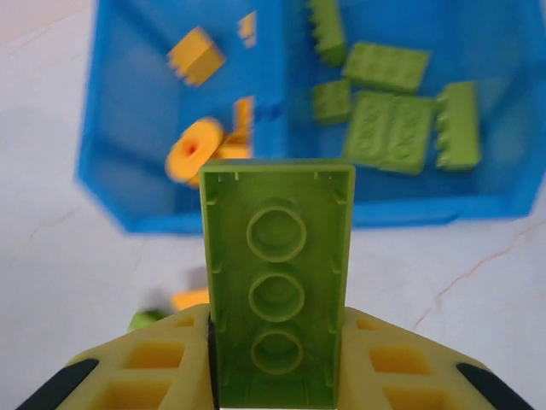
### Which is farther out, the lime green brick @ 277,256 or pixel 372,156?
Pixel 372,156.

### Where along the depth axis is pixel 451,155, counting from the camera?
Around 24.4 centimeters.

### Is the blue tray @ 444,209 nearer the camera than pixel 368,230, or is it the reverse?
The blue tray @ 444,209.

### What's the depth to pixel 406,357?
Around 6.8 centimeters.

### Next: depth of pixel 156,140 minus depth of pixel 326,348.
Around 25.0 centimeters.

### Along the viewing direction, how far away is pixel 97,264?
Around 36.5 centimeters.

